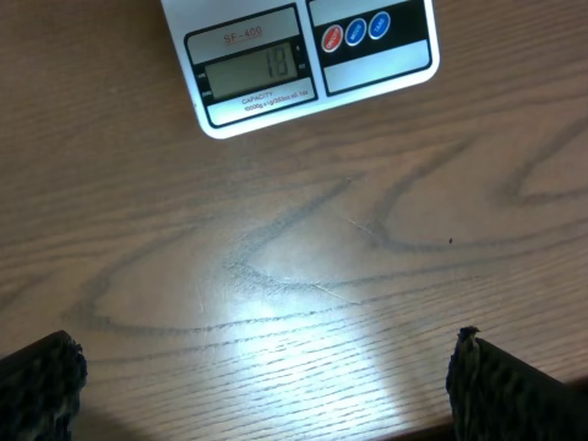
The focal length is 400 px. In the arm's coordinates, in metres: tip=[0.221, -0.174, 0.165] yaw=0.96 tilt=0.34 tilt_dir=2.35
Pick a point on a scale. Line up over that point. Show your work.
Scale: pixel (284, 59)
Going straight down, the gripper lands at: (252, 239)
Gap right in the picture: about 0.018 m
Gap up in the picture: about 0.112 m
Picture right, in the arm's axes = (cos(yaw), sin(yaw)) = (cos(0.96), sin(0.96)) = (0.574, 0.819)
Picture up, in the arm's axes = (-sin(yaw), cos(yaw)) = (-0.819, 0.574)
Move = gap right * picture right + gap up * picture up = 0.018 * (0.574, 0.819) + 0.112 * (-0.819, 0.574) = (-0.081, 0.079) m
Target = tip + move = (0.221, -0.174) + (-0.081, 0.079) = (0.140, -0.095) m
Length of the move = sqrt((-0.081)^2 + 0.079^2) = 0.113 m
Lined up to begin with (within 0.02 m)? 0.113 >= 0.02, so no
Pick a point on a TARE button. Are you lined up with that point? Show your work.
TARE button: pixel (358, 26)
Going straight down, the gripper lands at: (252, 239)
Gap right in the picture: about 0.061 m
Gap up in the picture: about 0.131 m
Picture right, in the arm's axes = (cos(yaw), sin(yaw)) = (cos(0.96), sin(0.96)) = (0.574, 0.819)
Picture up, in the arm's axes = (-sin(yaw), cos(yaw)) = (-0.819, 0.574)
Move = gap right * picture right + gap up * picture up = 0.061 * (0.574, 0.819) + 0.131 * (-0.819, 0.574) = (-0.072, 0.125) m
Target = tip + move = (0.221, -0.174) + (-0.072, 0.125) = (0.149, -0.049) m
Length of the move = sqrt((-0.072)^2 + 0.125^2) = 0.144 m
Lined up (within 0.02 m)? 0.144 >= 0.02, so no
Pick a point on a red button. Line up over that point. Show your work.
Red button: pixel (333, 34)
Going straight down, the gripper lands at: (252, 239)
Gap right in the picture: about 0.047 m
Gap up in the picture: about 0.125 m
Picture right, in the arm's axes = (cos(yaw), sin(yaw)) = (cos(0.96), sin(0.96)) = (0.574, 0.819)
Picture up, in the arm's axes = (-sin(yaw), cos(yaw)) = (-0.819, 0.574)
Move = gap right * picture right + gap up * picture up = 0.047 * (0.574, 0.819) + 0.125 * (-0.819, 0.574) = (-0.075, 0.110) m
Target = tip + move = (0.221, -0.174) + (-0.075, 0.110) = (0.146, -0.064) m
Length of the move = sqrt((-0.075)^2 + 0.110^2) = 0.133 m
Lined up to begin with (within 0.02 m)? 0.133 >= 0.02, so no
